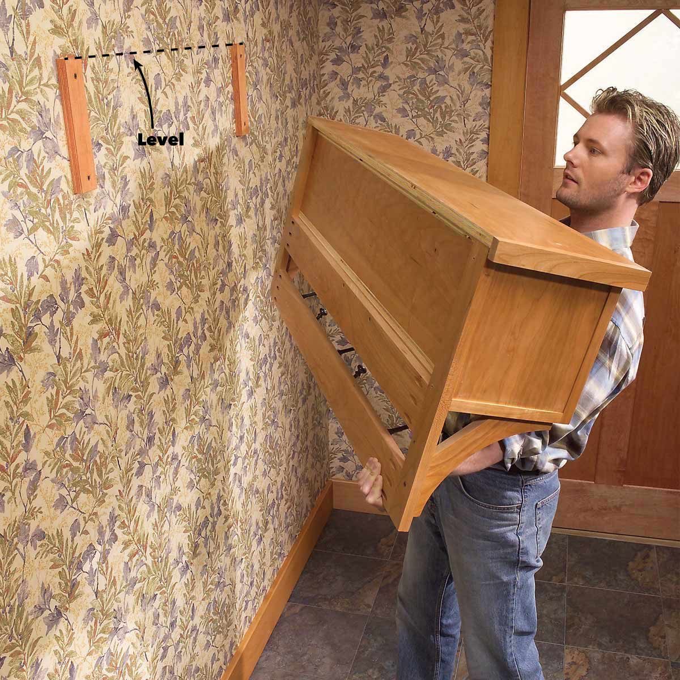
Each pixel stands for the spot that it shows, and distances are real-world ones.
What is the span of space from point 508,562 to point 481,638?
0.64 feet

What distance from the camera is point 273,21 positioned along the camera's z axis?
220 cm

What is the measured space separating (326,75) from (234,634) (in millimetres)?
1959

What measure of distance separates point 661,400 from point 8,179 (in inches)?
95.6

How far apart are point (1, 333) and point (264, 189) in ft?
3.99

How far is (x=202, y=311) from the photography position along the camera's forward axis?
70.7 inches

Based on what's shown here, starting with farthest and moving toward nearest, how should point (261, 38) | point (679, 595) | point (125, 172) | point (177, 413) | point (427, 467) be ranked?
point (679, 595) → point (261, 38) → point (177, 413) → point (125, 172) → point (427, 467)

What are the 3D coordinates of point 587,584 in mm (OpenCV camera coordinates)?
(896, 886, 2617)

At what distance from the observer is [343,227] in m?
1.55

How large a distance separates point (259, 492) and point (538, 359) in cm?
136

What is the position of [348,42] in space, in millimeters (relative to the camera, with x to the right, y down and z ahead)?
(32, -1091, 2646)

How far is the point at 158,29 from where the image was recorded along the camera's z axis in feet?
4.93

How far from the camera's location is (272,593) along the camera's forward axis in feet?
7.92

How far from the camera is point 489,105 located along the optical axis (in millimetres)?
2582

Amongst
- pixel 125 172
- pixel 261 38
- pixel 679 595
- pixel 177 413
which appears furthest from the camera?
pixel 679 595

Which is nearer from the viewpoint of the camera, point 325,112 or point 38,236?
point 38,236

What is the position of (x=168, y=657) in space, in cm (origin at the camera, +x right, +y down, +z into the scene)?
(-41, 76, 174)

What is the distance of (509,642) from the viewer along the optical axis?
1.55m

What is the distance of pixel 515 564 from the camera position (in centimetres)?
153

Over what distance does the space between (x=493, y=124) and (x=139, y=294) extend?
160 cm

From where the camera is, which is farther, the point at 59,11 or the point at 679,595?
the point at 679,595

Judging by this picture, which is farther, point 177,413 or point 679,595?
point 679,595

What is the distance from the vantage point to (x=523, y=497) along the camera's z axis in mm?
1526
